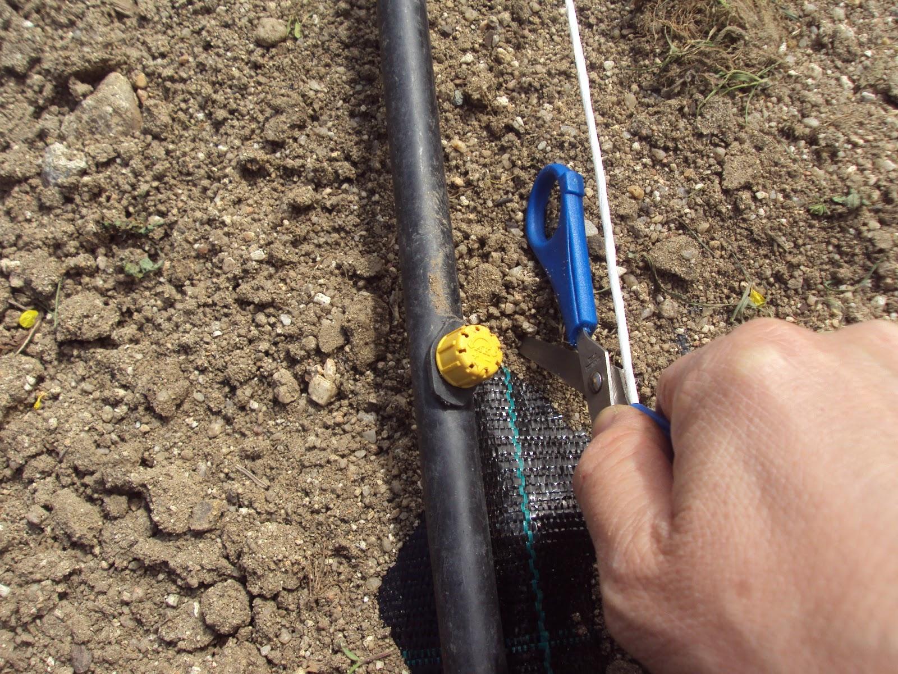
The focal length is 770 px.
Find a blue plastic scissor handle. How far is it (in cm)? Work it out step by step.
Position in the image: (564, 246)
Opposite edges: (550, 164), (575, 345)
Apparent size = √((575 - 550)² + (345 - 164)²) = 183 px
True size ≈ 7.0 cm
Distance = focal length · true size / apparent size = 770 · 7.0 / 183 = 29.5 cm
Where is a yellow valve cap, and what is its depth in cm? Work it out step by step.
Position in the image: (469, 356)
Opposite edges: (439, 370), (498, 341)
Apparent size = √((498 - 439)² + (370 - 341)²) = 66 px
True size ≈ 2.2 cm
Distance = focal length · true size / apparent size = 770 · 2.2 / 66 = 25.7 cm
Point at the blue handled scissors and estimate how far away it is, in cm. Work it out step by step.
Position in the image: (573, 299)
Opposite edges: (543, 169), (595, 420)
Apparent size = √((595 - 543)² + (420 - 169)²) = 256 px
True size ≈ 9.6 cm
Distance = focal length · true size / apparent size = 770 · 9.6 / 256 = 28.9 cm
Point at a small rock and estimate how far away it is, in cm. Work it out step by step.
Position in the image: (105, 112)
Opposite edges: (65, 136), (134, 94)
Apparent size = √((134 - 65)² + (136 - 94)²) = 81 px
True size ≈ 3.5 cm
Distance = focal length · true size / apparent size = 770 · 3.5 / 81 = 33.3 cm
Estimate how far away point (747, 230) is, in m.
0.33
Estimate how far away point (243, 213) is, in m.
0.32
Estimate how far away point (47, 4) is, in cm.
34.5
